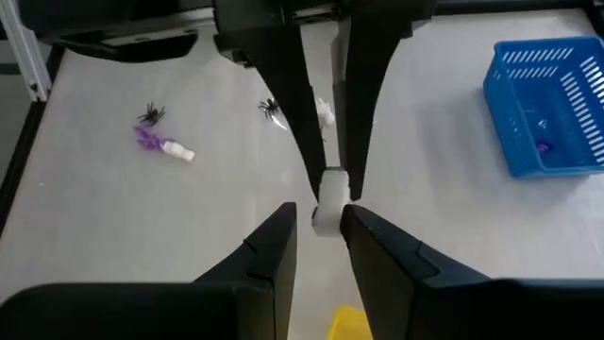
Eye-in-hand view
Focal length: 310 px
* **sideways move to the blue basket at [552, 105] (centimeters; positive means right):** +28.6
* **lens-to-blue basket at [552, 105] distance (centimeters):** 35.9
